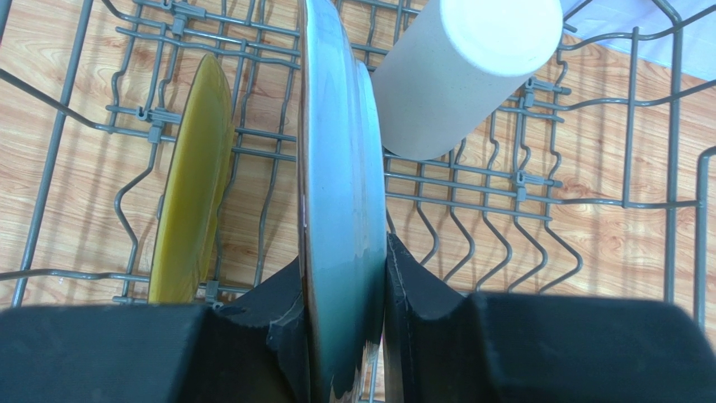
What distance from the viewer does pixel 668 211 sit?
323 mm

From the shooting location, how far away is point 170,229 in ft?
0.436

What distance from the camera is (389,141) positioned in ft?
0.857

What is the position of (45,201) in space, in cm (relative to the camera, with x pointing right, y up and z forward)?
(-20.8, -0.1, 24.0)

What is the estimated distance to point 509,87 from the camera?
0.173 metres

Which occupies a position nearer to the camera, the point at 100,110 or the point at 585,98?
the point at 100,110

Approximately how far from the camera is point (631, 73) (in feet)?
1.087

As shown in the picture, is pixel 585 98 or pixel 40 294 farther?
pixel 585 98

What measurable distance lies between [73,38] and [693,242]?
1.830 ft

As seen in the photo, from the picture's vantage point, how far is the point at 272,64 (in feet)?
0.942

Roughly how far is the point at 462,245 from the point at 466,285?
0.032m

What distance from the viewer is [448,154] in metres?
0.300

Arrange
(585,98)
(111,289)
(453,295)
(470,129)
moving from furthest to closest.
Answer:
(585,98) > (111,289) > (470,129) > (453,295)

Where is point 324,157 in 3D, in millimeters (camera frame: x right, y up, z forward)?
(-7, 11, 89)

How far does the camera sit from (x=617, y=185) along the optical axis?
1.088 ft

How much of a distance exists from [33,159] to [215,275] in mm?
150

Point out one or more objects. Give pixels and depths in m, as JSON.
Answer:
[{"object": "plain beige tumbler", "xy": [462, 67], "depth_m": 0.161}, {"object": "dish rack", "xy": [538, 180], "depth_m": 0.308}, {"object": "pale green plate", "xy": [337, 169], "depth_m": 0.091}, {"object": "yellow patterned plate", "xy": [191, 185], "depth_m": 0.144}]

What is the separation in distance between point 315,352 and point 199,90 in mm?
112
